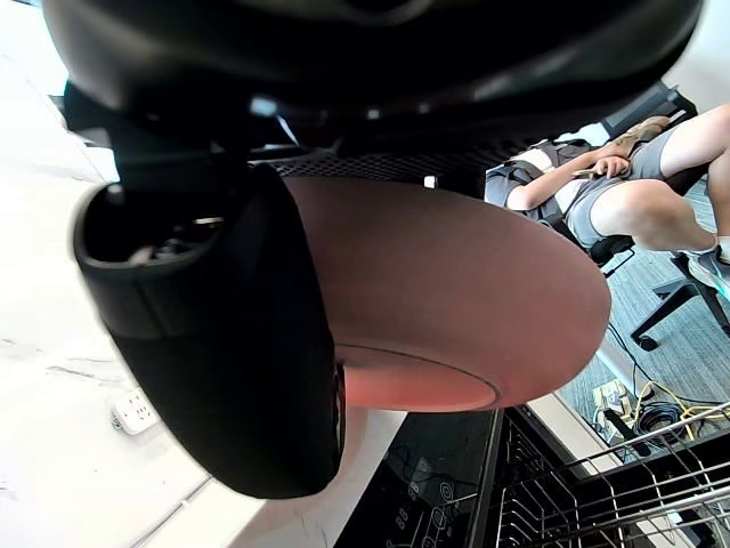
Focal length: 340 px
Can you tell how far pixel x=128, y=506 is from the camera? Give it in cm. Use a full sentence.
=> The distance between the camera and pixel x=128, y=506 comes out to 55.5 centimeters.
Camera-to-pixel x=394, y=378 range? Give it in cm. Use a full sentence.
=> Relative to the camera, pixel x=394, y=378 sits at a depth of 14.7 centimeters.
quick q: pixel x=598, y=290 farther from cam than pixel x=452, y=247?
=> yes
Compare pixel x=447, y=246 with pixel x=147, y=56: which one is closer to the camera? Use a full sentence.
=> Between pixel x=147, y=56 and pixel x=447, y=246, the nearer to the camera turns out to be pixel x=147, y=56.
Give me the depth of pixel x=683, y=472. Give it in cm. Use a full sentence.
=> In this image, the depth of pixel x=683, y=472 is roughly 35.3 centimeters.
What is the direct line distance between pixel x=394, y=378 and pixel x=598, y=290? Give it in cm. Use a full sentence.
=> The straight-line distance between pixel x=394, y=378 and pixel x=598, y=290 is 8.3 centimeters.
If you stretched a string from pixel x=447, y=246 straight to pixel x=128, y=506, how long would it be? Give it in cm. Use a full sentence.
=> The estimated distance from pixel x=128, y=506 to pixel x=447, y=246 is 72.5 centimeters.
